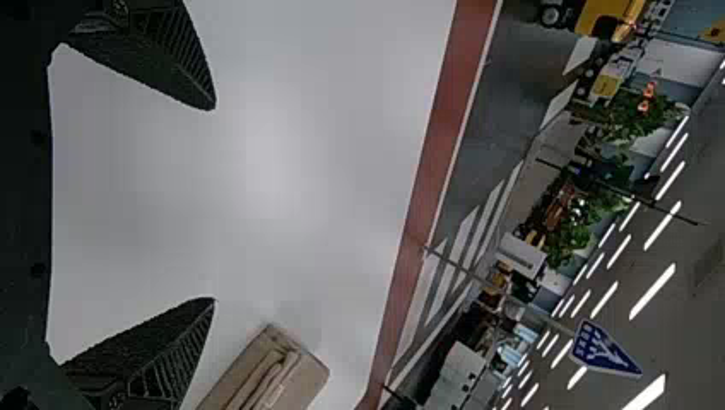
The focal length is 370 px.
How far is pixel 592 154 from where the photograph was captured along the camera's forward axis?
8132 mm

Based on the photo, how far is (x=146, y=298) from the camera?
0.28m

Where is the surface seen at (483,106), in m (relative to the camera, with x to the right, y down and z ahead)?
(1.061, -0.854, 3.258)

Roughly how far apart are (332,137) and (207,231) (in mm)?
151

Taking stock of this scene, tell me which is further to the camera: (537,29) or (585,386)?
(585,386)

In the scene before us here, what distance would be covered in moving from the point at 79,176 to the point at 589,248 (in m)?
10.88

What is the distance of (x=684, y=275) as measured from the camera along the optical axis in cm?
480.7

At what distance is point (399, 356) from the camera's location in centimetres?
498.0

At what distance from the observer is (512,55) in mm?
3286

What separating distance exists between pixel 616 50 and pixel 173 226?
30.679 ft

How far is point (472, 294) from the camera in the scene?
299.70 inches

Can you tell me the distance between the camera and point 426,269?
4.10 m

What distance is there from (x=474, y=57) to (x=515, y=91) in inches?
55.13

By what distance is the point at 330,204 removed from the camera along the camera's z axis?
0.43m

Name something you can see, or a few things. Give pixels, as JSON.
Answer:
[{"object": "towel", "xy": [296, 376]}]

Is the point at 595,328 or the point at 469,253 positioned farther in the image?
the point at 469,253

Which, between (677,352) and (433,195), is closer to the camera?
(433,195)

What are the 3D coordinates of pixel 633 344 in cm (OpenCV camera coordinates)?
(365.3, 190.2, 494.4)
